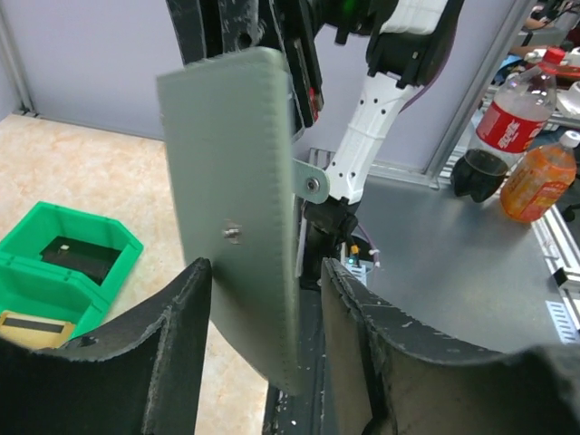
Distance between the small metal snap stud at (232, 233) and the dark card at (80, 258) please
Around 590 mm.
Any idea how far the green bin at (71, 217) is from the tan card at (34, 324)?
Around 174 mm.
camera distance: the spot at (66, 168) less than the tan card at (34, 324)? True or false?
False.
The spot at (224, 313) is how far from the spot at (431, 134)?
Around 852 mm.
